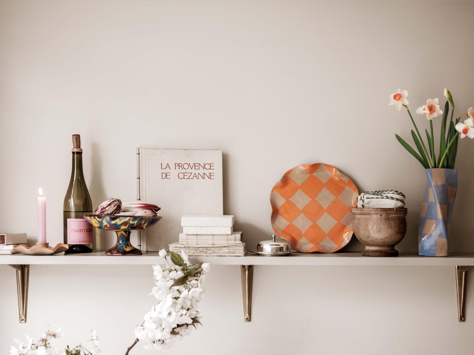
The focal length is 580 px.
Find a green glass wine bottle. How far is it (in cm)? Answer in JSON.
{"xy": [78, 206], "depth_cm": 163.5}
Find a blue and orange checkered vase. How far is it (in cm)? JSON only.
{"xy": [437, 212], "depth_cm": 154.7}
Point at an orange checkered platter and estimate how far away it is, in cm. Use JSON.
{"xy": [314, 208], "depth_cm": 167.9}
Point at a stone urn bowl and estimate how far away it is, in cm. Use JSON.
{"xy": [379, 229], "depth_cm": 151.7}
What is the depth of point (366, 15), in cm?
171.6
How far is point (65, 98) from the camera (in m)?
1.704
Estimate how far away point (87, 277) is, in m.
1.685
